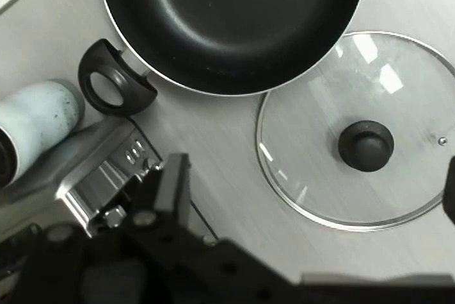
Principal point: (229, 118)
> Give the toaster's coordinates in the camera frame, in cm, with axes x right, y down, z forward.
(-15.7, 5.8, 48.1)
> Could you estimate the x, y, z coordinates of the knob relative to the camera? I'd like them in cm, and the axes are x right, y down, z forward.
(15.2, 3.1, 51.8)
